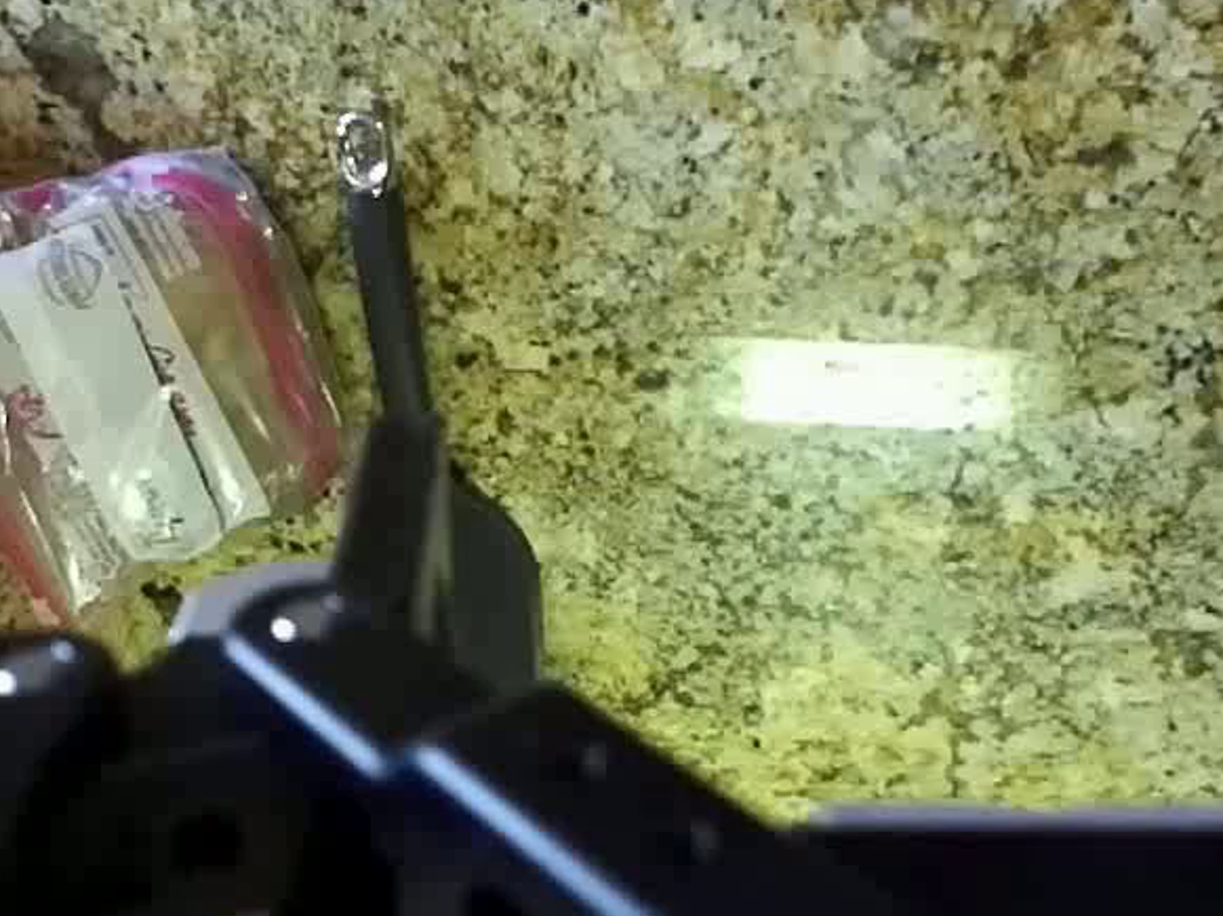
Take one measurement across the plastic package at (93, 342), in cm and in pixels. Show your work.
Actual size: about 17.0 cm
Edge pixels: (21, 188), (192, 554)
Apparent size = sqrt((192 - 21)^2 + (554 - 188)^2) = 404 px
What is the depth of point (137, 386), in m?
0.608
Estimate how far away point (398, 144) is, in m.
0.603
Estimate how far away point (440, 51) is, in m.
0.575
